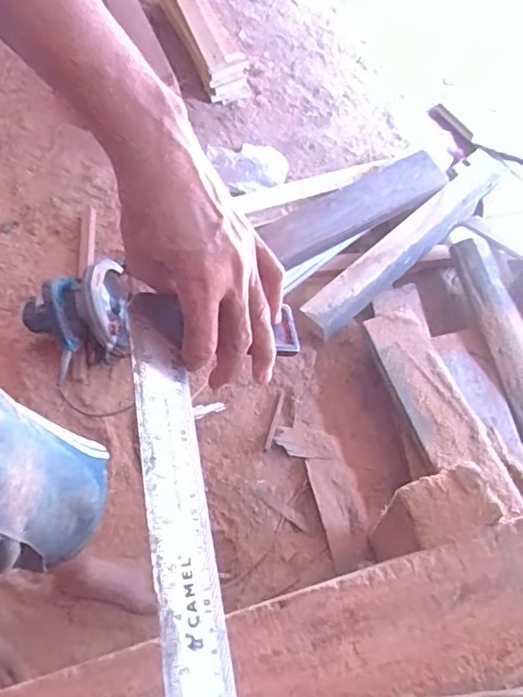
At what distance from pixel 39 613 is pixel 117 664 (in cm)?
83.5

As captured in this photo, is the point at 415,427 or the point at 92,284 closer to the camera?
the point at 415,427

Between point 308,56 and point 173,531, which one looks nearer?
point 173,531

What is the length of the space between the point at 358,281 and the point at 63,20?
0.926 m

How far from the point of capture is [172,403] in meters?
0.353

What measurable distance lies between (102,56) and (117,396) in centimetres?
99.6

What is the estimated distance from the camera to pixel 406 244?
121.2cm

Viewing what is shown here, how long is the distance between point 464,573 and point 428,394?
64.9cm

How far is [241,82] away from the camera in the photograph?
60.03 inches

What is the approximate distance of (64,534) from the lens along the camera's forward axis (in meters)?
0.768

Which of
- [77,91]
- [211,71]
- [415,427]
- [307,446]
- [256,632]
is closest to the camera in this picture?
[77,91]

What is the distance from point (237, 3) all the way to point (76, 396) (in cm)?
130.4

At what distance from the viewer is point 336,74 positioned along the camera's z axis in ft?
4.869

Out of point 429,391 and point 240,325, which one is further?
point 429,391

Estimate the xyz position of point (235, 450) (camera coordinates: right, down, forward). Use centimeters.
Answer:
(-5.4, 21.1, 116.2)

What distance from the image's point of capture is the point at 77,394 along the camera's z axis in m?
1.214

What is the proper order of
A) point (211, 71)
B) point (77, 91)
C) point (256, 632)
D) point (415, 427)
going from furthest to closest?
point (211, 71) → point (415, 427) → point (256, 632) → point (77, 91)

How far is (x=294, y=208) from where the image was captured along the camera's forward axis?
1304 millimetres

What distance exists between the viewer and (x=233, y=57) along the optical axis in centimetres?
145.0

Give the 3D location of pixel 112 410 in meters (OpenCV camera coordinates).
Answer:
(-0.318, 0.133, 1.202)

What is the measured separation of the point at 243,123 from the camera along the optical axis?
152.9cm

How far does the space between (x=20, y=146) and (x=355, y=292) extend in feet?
3.398

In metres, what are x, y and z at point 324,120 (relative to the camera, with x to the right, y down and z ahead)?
(0.165, -0.596, 1.469)
